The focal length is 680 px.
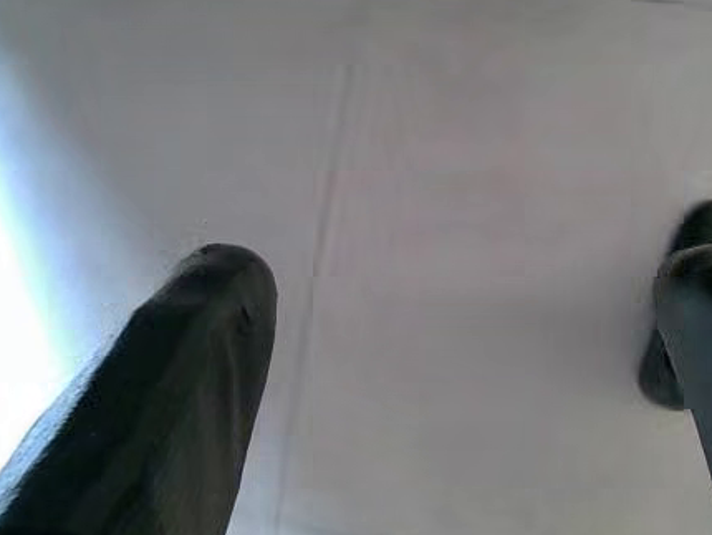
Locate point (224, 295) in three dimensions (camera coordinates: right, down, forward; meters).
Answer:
(-0.016, 0.003, 0.082)

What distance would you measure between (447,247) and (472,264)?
0.028 meters

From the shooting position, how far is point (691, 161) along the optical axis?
0.565 m

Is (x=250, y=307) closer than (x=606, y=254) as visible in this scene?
Yes

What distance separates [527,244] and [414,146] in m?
0.141

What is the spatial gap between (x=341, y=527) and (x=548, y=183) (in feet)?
1.259

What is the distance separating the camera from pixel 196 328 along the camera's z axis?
0.074 metres

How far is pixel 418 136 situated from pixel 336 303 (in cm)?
17.9

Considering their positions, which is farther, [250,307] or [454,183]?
[454,183]

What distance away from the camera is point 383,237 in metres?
0.646

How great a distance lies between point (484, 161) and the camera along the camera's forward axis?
2.025 ft

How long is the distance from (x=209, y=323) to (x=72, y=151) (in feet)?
2.782

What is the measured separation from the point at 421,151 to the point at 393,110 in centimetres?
4.9

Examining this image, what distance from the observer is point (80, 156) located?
837 mm

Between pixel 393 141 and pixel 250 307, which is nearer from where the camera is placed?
pixel 250 307

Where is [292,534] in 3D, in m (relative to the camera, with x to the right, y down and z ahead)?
(-0.061, 0.261, 0.671)

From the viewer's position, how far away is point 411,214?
63.8 cm

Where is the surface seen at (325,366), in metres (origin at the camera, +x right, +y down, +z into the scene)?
(-0.028, 0.097, 0.661)

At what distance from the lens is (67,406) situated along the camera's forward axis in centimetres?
6.8

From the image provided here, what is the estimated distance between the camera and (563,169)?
59.6 centimetres

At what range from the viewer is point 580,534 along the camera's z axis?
59.9 centimetres
